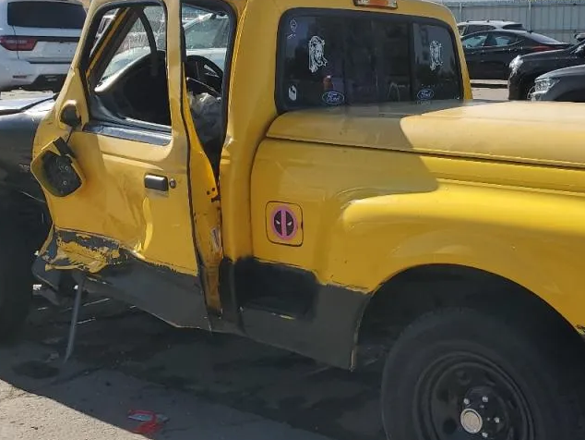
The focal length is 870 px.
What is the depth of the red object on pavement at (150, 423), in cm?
395.3
